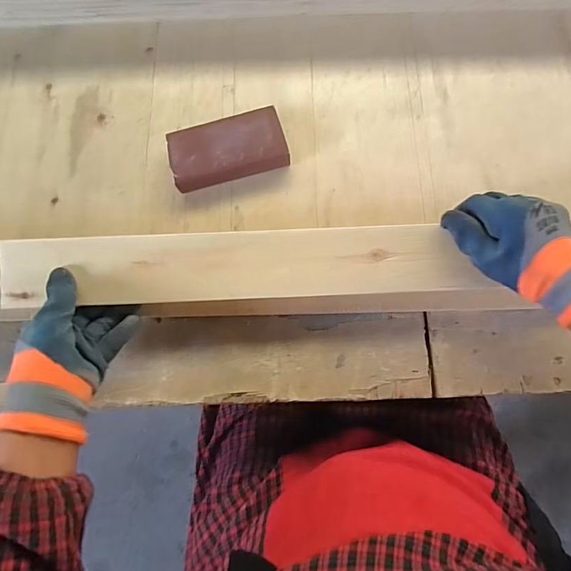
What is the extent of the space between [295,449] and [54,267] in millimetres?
352

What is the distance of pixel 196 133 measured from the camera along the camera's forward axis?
47.0cm

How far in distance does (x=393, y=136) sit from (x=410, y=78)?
93mm

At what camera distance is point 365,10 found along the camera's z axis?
0.531 metres

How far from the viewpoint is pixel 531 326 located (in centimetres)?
46.2

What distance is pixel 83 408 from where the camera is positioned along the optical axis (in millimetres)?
374

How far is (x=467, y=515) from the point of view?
399 millimetres

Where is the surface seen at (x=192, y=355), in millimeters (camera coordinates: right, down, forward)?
(-103, 75, 463)

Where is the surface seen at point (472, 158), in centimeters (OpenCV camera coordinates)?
(23.1, -15.9, 49.2)

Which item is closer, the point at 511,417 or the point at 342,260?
the point at 342,260

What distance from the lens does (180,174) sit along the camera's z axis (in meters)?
0.457

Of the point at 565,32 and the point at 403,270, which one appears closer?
the point at 403,270

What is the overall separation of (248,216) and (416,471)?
33.2 centimetres

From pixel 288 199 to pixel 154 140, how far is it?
0.627 ft

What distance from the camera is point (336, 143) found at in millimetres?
498

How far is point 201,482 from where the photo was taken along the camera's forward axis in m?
0.559

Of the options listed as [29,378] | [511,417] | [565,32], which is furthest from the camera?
[511,417]

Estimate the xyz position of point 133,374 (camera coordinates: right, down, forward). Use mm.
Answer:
(-166, 95, 459)

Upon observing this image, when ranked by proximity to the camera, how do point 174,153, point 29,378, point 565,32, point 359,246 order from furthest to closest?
1. point 565,32
2. point 174,153
3. point 359,246
4. point 29,378

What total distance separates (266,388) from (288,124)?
0.320 metres

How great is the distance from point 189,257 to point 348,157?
0.231 metres

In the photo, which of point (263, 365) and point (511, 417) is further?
point (511, 417)

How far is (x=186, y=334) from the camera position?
46.6 centimetres
